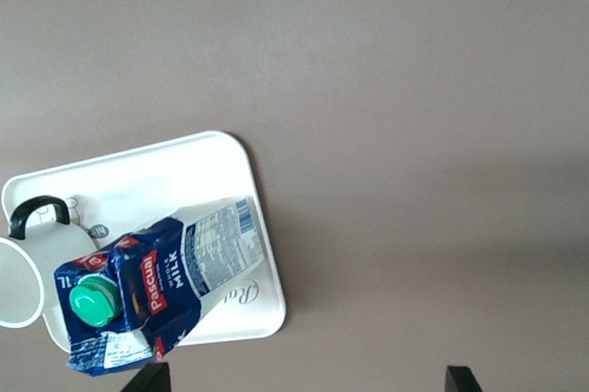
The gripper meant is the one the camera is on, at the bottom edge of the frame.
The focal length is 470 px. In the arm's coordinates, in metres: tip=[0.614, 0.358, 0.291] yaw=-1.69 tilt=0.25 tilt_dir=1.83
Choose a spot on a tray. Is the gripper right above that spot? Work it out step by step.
Tray: pixel (185, 176)
Going straight down, the gripper lands at: (398, 209)
Offset right in the image ≈ -0.218 m
Offset up in the image ≈ 0.026 m
Image right, in the arm's axes = (cos(yaw), sin(yaw)) = (cos(-1.69), sin(-1.69)) = (-0.119, -0.993)
Image up, in the arm's axes = (-sin(yaw), cos(yaw)) = (0.993, -0.119)
Move = offset right × image right + offset up × image up = -0.218 × (-0.119, -0.993) + 0.026 × (0.993, -0.119) = (0.052, 0.213) m
New position = tip + move = (0.614, 0.358) + (0.052, 0.213) = (0.666, 0.571) m
Distance to move = √(0.052² + 0.213²) = 0.219 m
Lined up (within 0.02 m)? 0.219 ≥ 0.02, so no
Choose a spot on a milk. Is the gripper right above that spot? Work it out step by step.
Milk: pixel (153, 279)
Going straight down, the gripper lands at: (398, 209)
Offset right in the image ≈ -0.158 m
Offset up in the image ≈ -0.025 m
Image right, in the arm's axes = (cos(yaw), sin(yaw)) = (cos(-1.69), sin(-1.69)) = (-0.119, -0.993)
Image up, in the arm's axes = (-sin(yaw), cos(yaw)) = (0.993, -0.119)
Move = offset right × image right + offset up × image up = -0.158 × (-0.119, -0.993) + (-0.025) × (0.993, -0.119) = (-0.006, 0.160) m
New position = tip + move = (0.614, 0.358) + (-0.006, 0.160) = (0.608, 0.518) m
Distance to move = √((-0.006)² + 0.160²) = 0.160 m
Lined up (within 0.02 m)? 0.160 ≥ 0.02, so no
